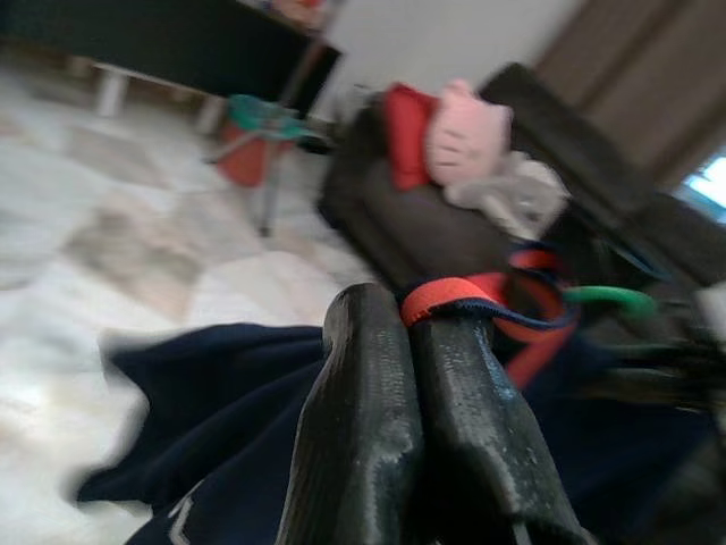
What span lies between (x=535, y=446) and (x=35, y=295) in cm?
111.2

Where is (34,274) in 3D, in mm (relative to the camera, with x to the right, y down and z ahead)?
(-702, 5, 956)

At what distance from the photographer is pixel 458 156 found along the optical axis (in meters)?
1.545

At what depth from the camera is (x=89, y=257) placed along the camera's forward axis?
1064 mm

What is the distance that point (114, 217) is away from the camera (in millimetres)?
1204

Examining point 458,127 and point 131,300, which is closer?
point 131,300

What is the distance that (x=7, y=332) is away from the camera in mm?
850

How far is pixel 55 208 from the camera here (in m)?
1.113

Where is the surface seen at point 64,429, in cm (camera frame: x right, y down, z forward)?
(-53.0, 27.4, 79.2)

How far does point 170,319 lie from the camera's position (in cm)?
106.8

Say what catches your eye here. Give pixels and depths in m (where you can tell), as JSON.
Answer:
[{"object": "green hook", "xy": [619, 295]}, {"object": "pink plush", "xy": [462, 133], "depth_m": 1.529}]

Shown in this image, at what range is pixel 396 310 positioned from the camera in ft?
0.252

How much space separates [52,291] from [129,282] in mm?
160

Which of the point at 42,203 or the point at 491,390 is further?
the point at 42,203

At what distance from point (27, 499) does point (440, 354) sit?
35.10 inches

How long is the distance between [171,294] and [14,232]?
13.81 inches

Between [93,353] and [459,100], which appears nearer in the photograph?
[93,353]

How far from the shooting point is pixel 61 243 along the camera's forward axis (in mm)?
1048
